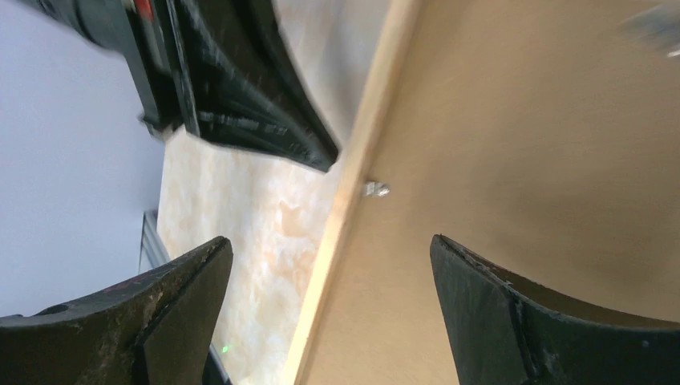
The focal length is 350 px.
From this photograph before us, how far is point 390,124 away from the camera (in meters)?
0.196

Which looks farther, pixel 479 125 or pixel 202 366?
pixel 479 125

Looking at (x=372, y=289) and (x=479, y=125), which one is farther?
(x=372, y=289)

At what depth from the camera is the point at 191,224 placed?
1.512ft

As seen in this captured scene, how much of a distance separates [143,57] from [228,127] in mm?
58

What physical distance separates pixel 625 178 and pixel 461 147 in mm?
64

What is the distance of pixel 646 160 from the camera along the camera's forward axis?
0.398ft

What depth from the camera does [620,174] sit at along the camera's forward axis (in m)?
0.127

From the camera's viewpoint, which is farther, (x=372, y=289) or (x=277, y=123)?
(x=372, y=289)

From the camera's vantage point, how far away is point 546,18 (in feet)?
0.459

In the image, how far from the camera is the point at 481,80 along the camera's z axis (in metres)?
0.160

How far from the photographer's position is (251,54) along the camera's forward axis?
0.164 metres

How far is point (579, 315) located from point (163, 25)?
17.0 cm

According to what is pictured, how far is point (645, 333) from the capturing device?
4.7cm

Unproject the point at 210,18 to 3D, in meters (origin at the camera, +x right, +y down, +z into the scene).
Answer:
(-0.054, -0.073, 0.142)

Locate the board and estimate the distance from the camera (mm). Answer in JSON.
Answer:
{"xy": [522, 144], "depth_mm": 148}

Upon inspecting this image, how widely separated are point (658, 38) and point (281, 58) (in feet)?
0.504

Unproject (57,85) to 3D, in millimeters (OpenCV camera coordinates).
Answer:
(-375, -145, 453)
